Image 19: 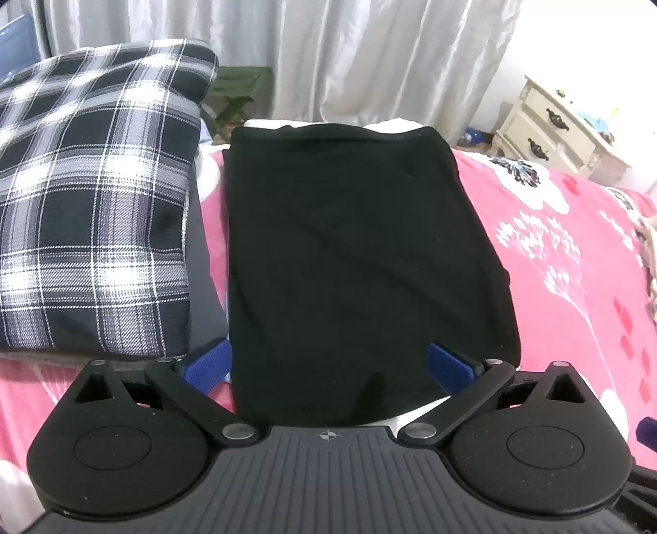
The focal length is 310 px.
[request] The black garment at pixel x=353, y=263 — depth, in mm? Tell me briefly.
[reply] Somewhere near 232 mm.
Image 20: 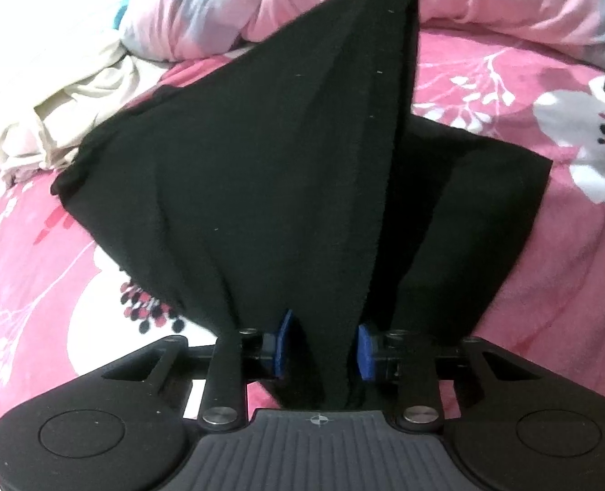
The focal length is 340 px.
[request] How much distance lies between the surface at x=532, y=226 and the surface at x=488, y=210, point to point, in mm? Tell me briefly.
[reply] Somewhere around 31 mm.
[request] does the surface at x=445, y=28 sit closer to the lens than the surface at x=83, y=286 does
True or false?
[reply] false
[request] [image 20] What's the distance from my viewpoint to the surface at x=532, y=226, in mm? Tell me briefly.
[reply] 170 mm from the camera.
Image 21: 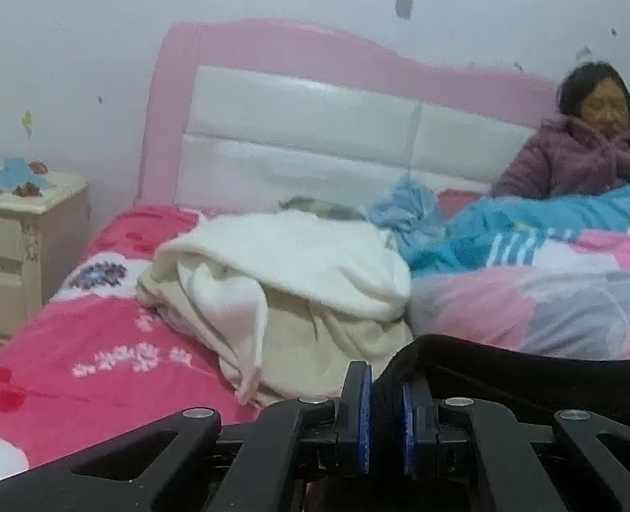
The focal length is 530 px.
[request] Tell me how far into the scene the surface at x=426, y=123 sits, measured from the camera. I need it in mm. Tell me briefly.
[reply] 1399 mm from the camera.
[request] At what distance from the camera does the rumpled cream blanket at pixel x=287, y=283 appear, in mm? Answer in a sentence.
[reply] The depth is 761 mm.
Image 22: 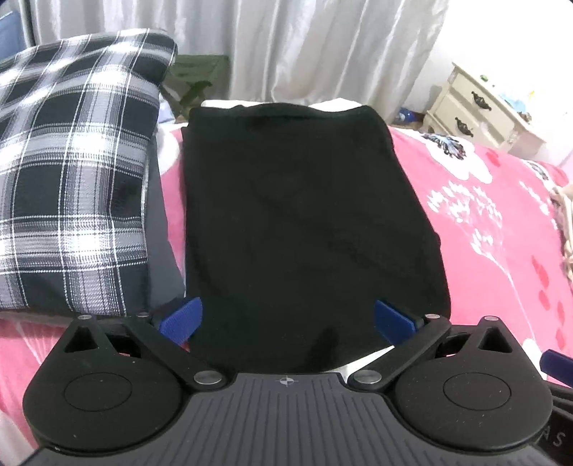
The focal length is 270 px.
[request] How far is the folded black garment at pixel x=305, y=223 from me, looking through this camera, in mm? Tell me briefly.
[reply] Somewhere near 227 mm.
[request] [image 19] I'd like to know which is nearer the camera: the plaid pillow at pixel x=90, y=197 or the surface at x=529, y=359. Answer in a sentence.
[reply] The plaid pillow at pixel x=90, y=197 is nearer.
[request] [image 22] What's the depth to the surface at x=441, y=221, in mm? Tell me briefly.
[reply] Depth: 318 mm.
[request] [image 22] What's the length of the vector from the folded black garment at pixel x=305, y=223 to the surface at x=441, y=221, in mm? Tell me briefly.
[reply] Estimated: 211 mm.
